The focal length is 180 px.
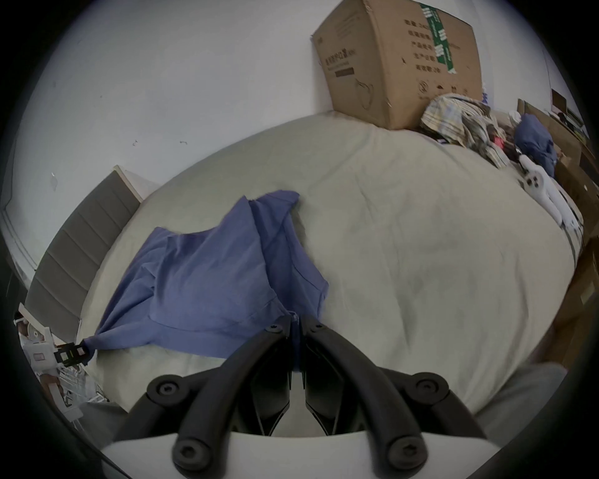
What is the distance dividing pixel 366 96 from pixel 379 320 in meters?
0.692

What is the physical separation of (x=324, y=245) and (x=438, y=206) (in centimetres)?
17.8

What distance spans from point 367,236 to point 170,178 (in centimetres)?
132.8

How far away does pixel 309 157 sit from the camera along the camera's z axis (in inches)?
16.01

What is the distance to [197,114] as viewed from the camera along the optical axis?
2.460ft

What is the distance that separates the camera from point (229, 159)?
2.148ft

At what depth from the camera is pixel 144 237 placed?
446 mm

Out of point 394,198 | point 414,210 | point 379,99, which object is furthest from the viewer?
point 379,99

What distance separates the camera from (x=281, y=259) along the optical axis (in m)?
0.210

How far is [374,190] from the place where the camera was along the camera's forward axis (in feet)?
0.846

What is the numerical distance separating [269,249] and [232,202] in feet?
0.659

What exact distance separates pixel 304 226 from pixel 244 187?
0.754 ft

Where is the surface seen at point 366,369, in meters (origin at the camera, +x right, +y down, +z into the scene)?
(0.025, 0.048, 0.052)

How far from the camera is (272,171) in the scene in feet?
1.339

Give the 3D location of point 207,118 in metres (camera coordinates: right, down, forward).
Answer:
(-0.535, -0.709, 0.786)

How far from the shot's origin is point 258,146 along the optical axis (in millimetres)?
639

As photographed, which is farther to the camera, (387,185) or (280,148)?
(280,148)

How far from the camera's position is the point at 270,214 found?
256mm

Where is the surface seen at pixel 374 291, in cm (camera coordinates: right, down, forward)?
(7.4, 5.1, 16.0)

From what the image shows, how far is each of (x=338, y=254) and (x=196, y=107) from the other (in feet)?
3.721

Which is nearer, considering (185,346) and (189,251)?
(185,346)

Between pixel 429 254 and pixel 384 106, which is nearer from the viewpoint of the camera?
pixel 429 254

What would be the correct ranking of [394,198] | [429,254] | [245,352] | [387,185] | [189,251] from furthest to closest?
[189,251], [387,185], [394,198], [429,254], [245,352]
